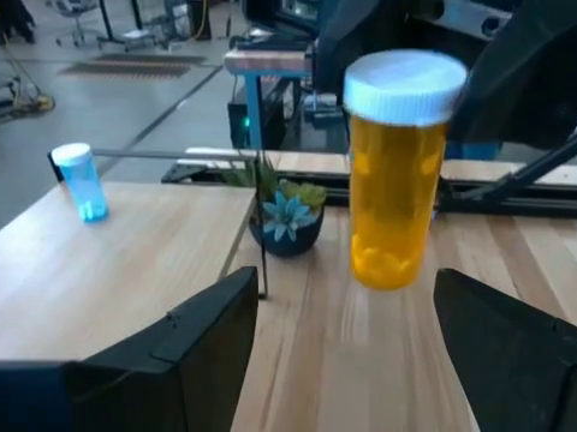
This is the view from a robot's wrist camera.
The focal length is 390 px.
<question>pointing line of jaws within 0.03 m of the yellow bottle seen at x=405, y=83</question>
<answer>no</answer>
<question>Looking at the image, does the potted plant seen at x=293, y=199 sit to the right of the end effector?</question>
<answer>no</answer>
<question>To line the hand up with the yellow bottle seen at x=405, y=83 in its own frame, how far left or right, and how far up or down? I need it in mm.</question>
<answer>Move 12 mm right and 54 mm up.</answer>
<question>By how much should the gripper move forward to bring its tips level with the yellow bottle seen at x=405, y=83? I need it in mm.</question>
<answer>Still 10 mm.</answer>
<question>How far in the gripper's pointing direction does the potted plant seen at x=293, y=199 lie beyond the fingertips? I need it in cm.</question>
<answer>The potted plant seen at x=293, y=199 is 33.4 cm ahead.</answer>
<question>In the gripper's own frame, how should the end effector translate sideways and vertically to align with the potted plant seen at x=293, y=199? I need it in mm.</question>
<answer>It's 40 mm left and 77 mm down in the gripper's frame.</answer>
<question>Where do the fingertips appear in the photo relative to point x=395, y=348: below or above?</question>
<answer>In the photo, the fingertips are above point x=395, y=348.</answer>
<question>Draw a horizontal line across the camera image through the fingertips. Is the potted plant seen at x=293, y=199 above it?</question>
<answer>Yes.</answer>
